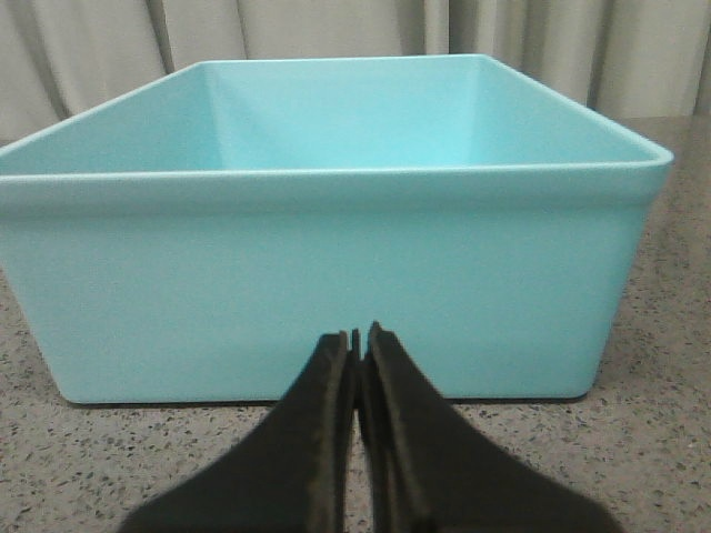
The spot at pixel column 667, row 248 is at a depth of 346mm.
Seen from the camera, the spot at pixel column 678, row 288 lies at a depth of 300mm.
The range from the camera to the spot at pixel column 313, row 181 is 175mm.
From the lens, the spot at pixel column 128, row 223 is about 183mm away.
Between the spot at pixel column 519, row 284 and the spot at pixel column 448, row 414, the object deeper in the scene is the spot at pixel column 519, row 284.
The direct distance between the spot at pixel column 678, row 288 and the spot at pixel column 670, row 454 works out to 132mm.
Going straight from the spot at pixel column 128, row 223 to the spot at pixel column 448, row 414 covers 139mm.
